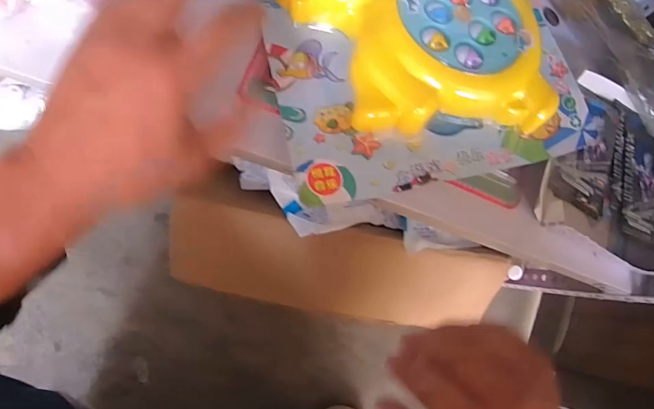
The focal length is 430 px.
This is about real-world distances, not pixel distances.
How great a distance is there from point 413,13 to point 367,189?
136 mm

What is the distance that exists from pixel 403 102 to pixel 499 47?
9.3 centimetres

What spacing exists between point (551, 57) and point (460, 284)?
317 mm

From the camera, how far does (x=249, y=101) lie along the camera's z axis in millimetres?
308

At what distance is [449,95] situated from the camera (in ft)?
0.958

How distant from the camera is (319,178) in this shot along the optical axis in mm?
285

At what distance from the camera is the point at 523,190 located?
34.2 centimetres

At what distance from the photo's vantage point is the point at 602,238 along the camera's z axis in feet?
1.166

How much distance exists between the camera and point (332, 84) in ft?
1.012

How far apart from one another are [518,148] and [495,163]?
2.8cm

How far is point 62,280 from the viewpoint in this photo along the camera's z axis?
0.571 m

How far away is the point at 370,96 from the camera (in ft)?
0.952

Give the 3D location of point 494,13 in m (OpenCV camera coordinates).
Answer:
(0.142, -0.145, 0.299)

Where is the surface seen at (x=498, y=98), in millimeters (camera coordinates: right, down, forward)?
(131, -74, 293)

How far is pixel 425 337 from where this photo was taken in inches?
10.32

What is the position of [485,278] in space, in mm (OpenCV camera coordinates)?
(218, 101, 545)
